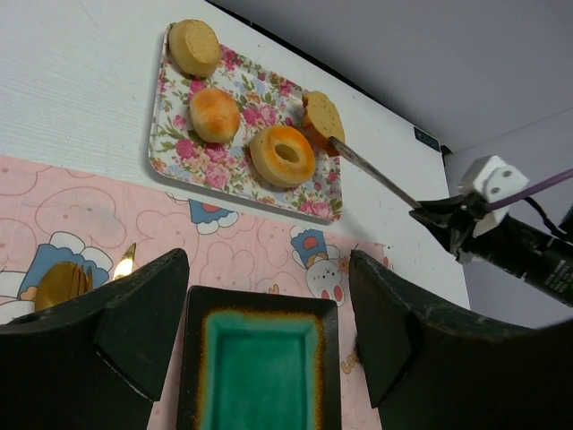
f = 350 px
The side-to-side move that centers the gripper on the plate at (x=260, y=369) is 1.7 cm left.
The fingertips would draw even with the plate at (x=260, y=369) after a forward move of 3.4 cm.
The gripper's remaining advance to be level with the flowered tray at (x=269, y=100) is 38.4 cm.
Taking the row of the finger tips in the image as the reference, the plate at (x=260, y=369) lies below it.
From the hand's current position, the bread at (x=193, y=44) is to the left.
